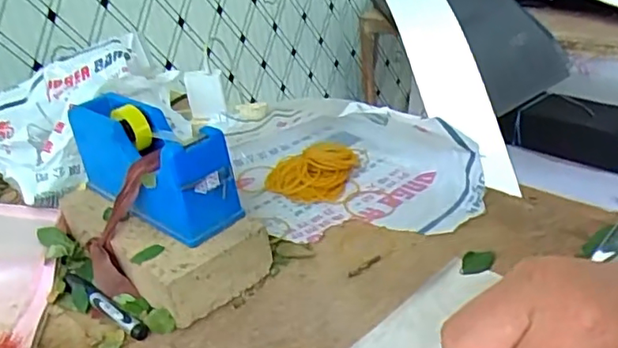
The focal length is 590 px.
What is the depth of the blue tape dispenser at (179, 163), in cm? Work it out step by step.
Opposite edges: (67, 112), (244, 214)
True size across the view ≈ 20.6 cm
Size in the image = √((244 − 67)² + (214 − 112)²) = 204 px
Distance from the camera = focal length × true size ÷ size in the image = 590 × 20.6 ÷ 204 = 59.6 cm
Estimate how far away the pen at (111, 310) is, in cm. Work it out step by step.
Opposite edges: (64, 275), (147, 336)
True size across the view ≈ 9.6 cm
Size in the image = √((147 − 64)² + (336 − 275)²) = 103 px
Distance from the camera = focal length × true size ÷ size in the image = 590 × 9.6 ÷ 103 = 55.0 cm
